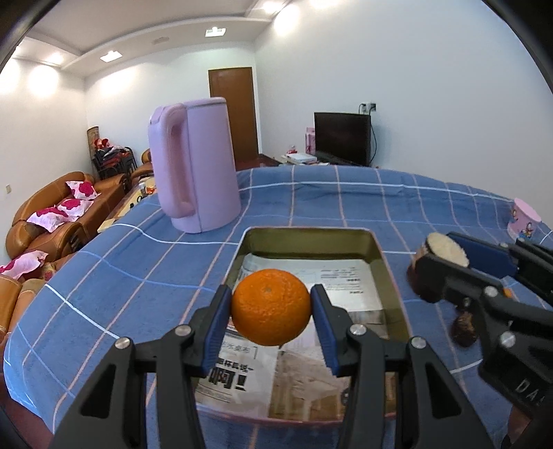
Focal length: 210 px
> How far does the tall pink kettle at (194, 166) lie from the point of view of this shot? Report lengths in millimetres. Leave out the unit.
285
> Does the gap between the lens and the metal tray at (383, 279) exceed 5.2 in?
yes
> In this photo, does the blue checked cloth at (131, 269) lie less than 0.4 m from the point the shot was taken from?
yes
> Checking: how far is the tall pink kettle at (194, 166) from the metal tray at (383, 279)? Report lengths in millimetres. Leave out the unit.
284
